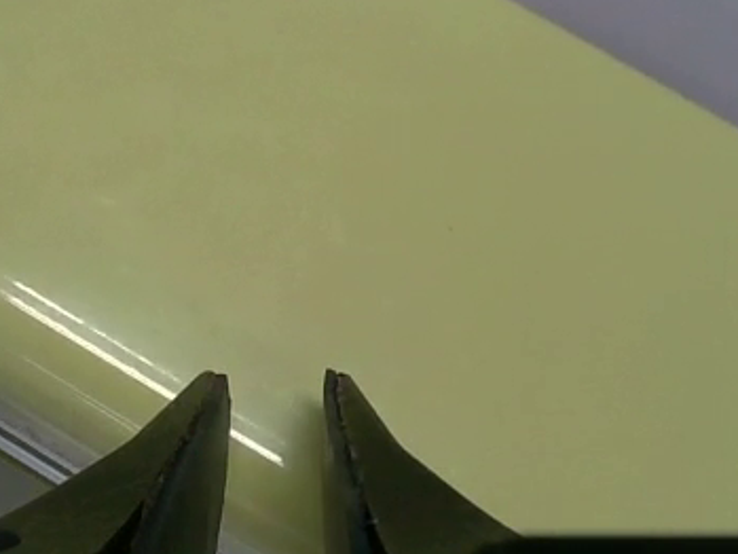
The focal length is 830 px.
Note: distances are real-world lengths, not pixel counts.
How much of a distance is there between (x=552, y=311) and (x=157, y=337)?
8.0 centimetres

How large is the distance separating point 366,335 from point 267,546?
0.144 feet

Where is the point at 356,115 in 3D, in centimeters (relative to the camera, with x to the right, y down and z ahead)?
(-0.3, -3.5, 18.2)

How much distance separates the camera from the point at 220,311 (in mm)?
157

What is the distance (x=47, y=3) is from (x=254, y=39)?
0.045 metres

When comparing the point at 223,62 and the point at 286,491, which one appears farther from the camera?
the point at 223,62

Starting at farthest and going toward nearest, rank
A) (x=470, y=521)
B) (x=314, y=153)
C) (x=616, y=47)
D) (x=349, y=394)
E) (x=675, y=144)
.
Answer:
(x=616, y=47), (x=675, y=144), (x=314, y=153), (x=349, y=394), (x=470, y=521)

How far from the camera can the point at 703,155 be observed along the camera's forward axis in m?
0.200

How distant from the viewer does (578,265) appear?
0.179 metres

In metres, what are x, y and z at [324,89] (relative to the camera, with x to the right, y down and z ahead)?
(-0.010, -0.041, 0.182)

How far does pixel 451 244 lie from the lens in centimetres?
17.4

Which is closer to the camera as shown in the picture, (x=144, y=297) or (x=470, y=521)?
(x=470, y=521)

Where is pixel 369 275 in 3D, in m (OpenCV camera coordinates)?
(0.000, 0.000, 0.167)

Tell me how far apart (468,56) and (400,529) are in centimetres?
14.0

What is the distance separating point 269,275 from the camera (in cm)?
16.2

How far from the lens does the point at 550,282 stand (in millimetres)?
176

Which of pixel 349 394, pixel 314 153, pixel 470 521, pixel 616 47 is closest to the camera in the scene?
pixel 470 521

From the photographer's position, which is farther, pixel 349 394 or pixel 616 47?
pixel 616 47

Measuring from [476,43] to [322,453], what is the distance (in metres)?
0.105

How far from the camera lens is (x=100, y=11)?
177 mm

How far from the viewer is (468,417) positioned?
16.0 cm

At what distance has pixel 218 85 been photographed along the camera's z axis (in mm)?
177

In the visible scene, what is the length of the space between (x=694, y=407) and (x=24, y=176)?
14.2 centimetres
